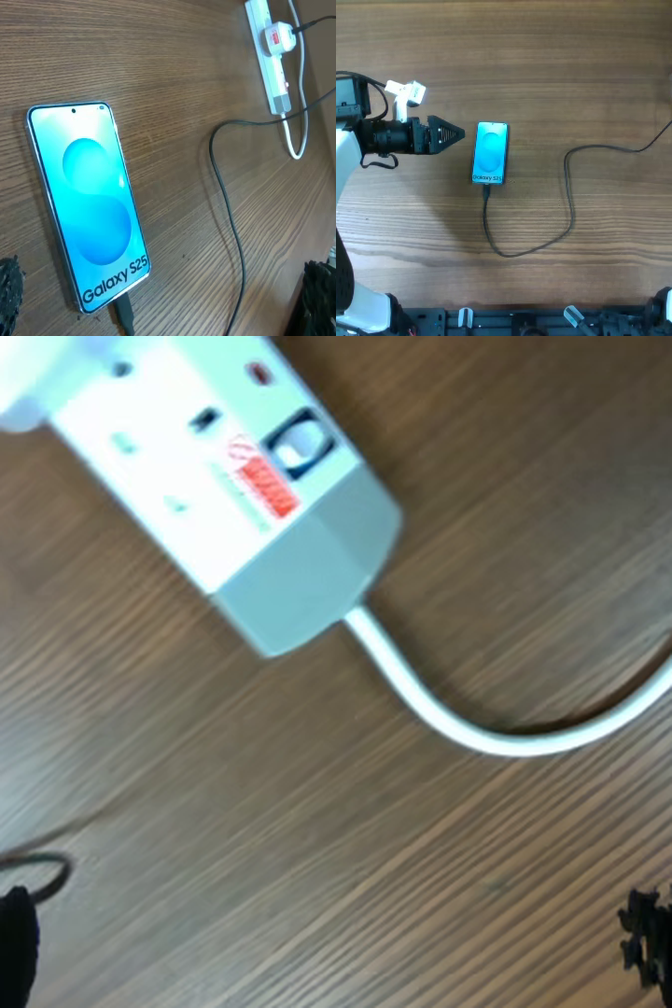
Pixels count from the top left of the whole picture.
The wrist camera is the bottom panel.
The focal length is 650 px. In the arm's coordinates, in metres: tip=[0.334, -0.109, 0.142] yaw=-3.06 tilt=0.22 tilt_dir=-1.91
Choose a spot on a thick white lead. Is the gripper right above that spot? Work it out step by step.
Thick white lead: pixel (581, 736)
Going straight down, the gripper lands at: (314, 694)
Gap right in the image ≈ 0.104 m
Gap up in the image ≈ -0.018 m
Image right, in the arm's axes = (cos(yaw), sin(yaw)) = (cos(-3.06), sin(-3.06)) = (-0.997, -0.082)
Image up, in the arm's axes = (-sin(yaw), cos(yaw)) = (0.082, -0.997)
Move = gap right × image right + gap up × image up = 0.104 × (-0.997, -0.082) + (-0.018) × (0.082, -0.997) = (-0.105, 0.009) m
New position = tip + move = (0.334, -0.109) + (-0.105, 0.009) = (0.229, -0.100) m
Length of the move = √((-0.105)² + 0.009²) = 0.105 m
Lined up (within 0.02 m)? 0.105 ≥ 0.02, so no
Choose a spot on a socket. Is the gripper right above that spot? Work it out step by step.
Socket: pixel (216, 474)
Going straight down, the gripper lands at: (314, 694)
Gap right in the image ≈ -0.030 m
Gap up in the image ≈ 0.077 m
Image right, in the arm's axes = (cos(yaw), sin(yaw)) = (cos(-3.06), sin(-3.06)) = (-0.997, -0.082)
Image up, in the arm's axes = (-sin(yaw), cos(yaw)) = (0.082, -0.997)
Move = gap right × image right + gap up × image up = -0.030 × (-0.997, -0.082) + 0.077 × (0.082, -0.997) = (0.036, -0.074) m
New position = tip + move = (0.334, -0.109) + (0.036, -0.074) = (0.370, -0.183) m
Length of the move = √(0.036² + (-0.074)²) = 0.082 m
Lined up (within 0.02 m)? 0.082 ≥ 0.02, so no
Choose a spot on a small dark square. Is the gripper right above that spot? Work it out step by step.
Small dark square: pixel (298, 437)
Going straight down, the gripper lands at: (314, 694)
Gap right in the image ≈ -0.005 m
Gap up in the image ≈ 0.088 m
Image right, in the arm's axes = (cos(yaw), sin(yaw)) = (cos(-3.06), sin(-3.06)) = (-0.997, -0.082)
Image up, in the arm's axes = (-sin(yaw), cos(yaw)) = (0.082, -0.997)
Move = gap right × image right + gap up × image up = -0.005 × (-0.997, -0.082) + 0.088 × (0.082, -0.997) = (0.012, -0.087) m
New position = tip + move = (0.334, -0.109) + (0.012, -0.087) = (0.346, -0.196) m
Length of the move = √(0.012² + (-0.087)²) = 0.088 m
Lined up (within 0.02 m)? 0.088 ≥ 0.02, so no
